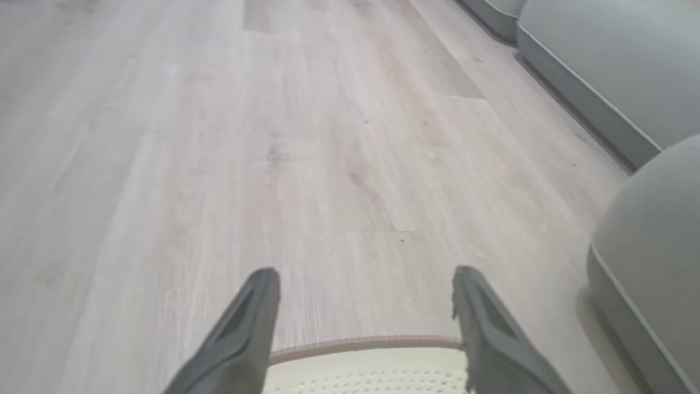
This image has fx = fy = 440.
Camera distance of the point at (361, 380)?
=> About 47.2 centimetres.
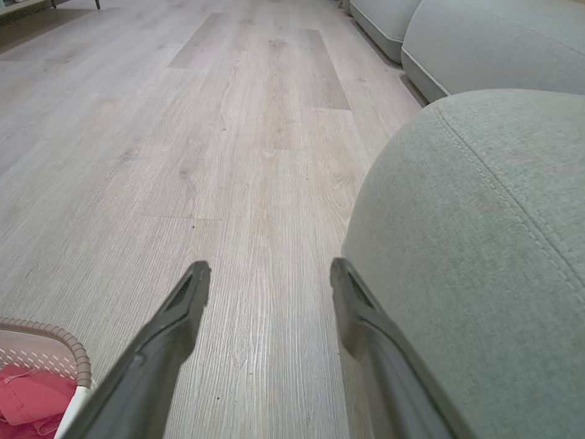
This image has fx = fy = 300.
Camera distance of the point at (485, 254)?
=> About 19.2 centimetres.
